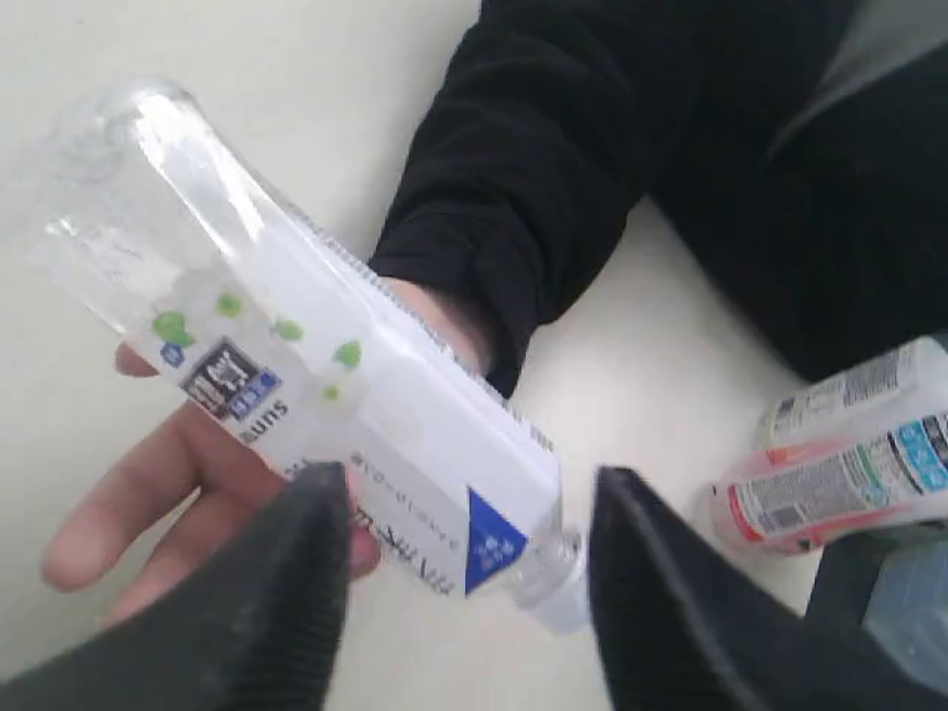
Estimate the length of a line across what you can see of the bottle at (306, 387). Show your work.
Actual size: about 4.8 cm
Opposite edges: (250, 448), (392, 294)
Apparent size = sqrt((392 - 250)^2 + (448 - 294)^2) = 209 px
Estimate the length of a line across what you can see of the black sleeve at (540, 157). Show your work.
Actual size: about 12.9 cm
Opposite edges: (438, 96), (627, 209)
Apparent size = sqrt((627 - 438)^2 + (209 - 96)^2) = 220 px
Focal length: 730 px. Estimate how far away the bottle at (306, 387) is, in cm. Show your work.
Distance from the camera = focal length * actual size / apparent size = 730 * 4.8 / 209 = 16.8 cm
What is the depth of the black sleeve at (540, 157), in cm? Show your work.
Distance from the camera = focal length * actual size / apparent size = 730 * 12.9 / 220 = 42.8 cm
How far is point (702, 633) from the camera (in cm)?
8.2
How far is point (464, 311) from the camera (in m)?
0.336
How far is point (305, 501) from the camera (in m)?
0.103
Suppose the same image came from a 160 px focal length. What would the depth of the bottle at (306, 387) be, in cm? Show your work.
Distance from the camera = focal length * actual size / apparent size = 160 * 4.8 / 209 = 3.7 cm
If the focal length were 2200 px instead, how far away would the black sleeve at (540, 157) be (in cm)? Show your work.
Distance from the camera = focal length * actual size / apparent size = 2200 * 12.9 / 220 = 129.0 cm
